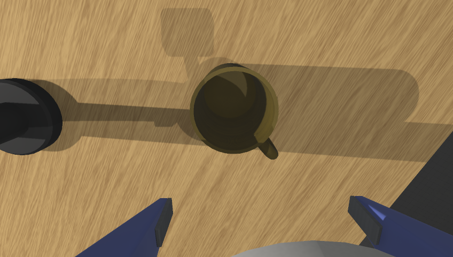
Question: Give the lateral move that would center the gripper on the mug. Give it in centimeters.
Answer: left 0.7 cm

Question: Approach-axis distance from fingertips to the mug, please. Give it in centimeters.
Answer: roughly 16.7 cm

Question: how far left-right is the point at (85, 67) relative to the hand
Give it in centimeters.
Answer: left 18.0 cm

Question: 40 cm forward along the gripper axis — would that still leave it short of the point at (85, 67)? True or false?
Answer: false

Question: Find the distance between the point at (72, 202) and the camera. Give it in centimeters.
Answer: roughly 31.3 cm

Question: Is the point at (353, 118) at a distance of less than 9.2 cm from the tips of the gripper fingers? True or false?
Answer: false

Question: How far do the fingertips need to slide left or right to match up with the point at (72, 202) (centimeters)?
Answer: left 23.2 cm

